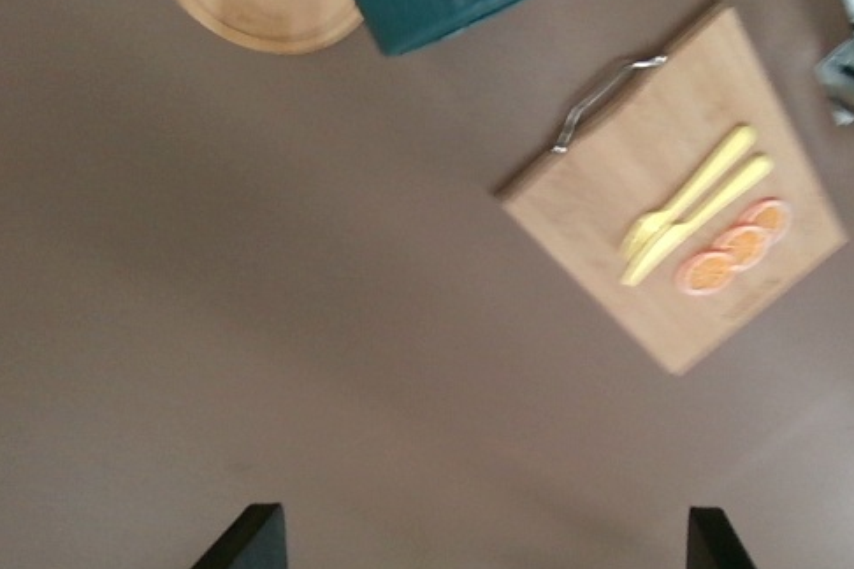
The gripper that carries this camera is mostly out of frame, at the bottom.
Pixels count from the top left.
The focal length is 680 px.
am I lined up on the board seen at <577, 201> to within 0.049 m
nope
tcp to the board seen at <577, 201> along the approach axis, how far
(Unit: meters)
0.433 m
